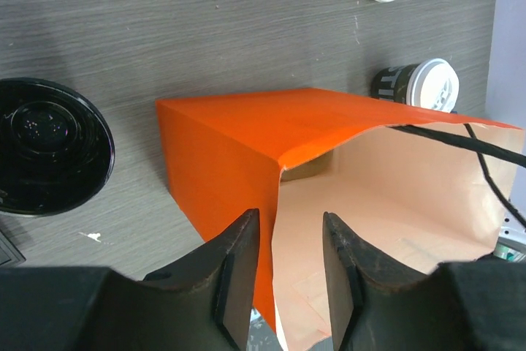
Should you shift left or right to be lined up with the orange bag at (223,178)?
a. left
b. right
a
how far in front of the tool tip is the black bowl at (48,137), along the approach
a. 0.120 m
b. 0.070 m
a
How far is it, along the gripper's heading, from the fingertips to the white lid at (433,80)?
a. 0.963 m
b. 0.527 m
c. 0.288 m
d. 1.760 m
c
